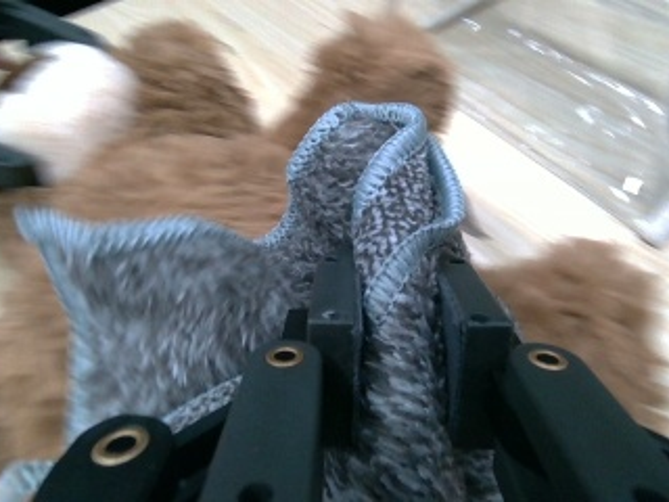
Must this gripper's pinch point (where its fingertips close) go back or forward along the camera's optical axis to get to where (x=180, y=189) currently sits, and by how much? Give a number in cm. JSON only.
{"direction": "forward", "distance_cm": 4.4}

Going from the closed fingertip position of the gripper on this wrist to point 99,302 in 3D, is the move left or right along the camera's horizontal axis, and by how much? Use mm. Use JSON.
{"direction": "left", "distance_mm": 61}

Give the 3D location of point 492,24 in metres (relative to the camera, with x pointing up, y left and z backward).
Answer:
(0.187, -0.130, -0.370)

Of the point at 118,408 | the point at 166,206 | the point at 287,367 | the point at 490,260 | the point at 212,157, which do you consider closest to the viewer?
the point at 287,367

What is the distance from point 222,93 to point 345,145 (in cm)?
10.1

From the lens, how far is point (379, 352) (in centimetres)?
8.1

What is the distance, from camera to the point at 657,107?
0.933 feet

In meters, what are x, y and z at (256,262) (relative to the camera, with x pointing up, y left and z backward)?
(-0.003, 0.019, -0.113)

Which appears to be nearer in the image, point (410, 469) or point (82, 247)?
point (410, 469)

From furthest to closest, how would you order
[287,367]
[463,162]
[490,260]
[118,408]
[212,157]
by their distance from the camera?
1. [463,162]
2. [490,260]
3. [212,157]
4. [118,408]
5. [287,367]

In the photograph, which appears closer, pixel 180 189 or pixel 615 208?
pixel 180 189

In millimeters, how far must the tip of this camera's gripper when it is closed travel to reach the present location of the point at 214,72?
136

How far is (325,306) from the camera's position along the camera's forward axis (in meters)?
0.078

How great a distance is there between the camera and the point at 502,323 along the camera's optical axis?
71mm

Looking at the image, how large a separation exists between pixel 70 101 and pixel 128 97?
0.070ft

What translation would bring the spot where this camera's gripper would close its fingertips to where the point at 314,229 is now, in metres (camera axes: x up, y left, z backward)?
(0.012, 0.016, -0.006)

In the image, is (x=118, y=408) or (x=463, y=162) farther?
(x=463, y=162)

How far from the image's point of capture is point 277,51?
1.268 feet

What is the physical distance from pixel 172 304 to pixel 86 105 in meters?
0.118

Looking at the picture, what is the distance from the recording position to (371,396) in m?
0.077

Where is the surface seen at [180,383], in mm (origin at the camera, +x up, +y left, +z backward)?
(-28, 32, -95)

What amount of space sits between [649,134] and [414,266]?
263 millimetres

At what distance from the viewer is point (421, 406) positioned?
0.076 metres

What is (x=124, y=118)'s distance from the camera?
18.2 cm

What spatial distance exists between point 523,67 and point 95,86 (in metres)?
0.285

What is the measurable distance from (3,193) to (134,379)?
129mm

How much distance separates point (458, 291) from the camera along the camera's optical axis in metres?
0.082
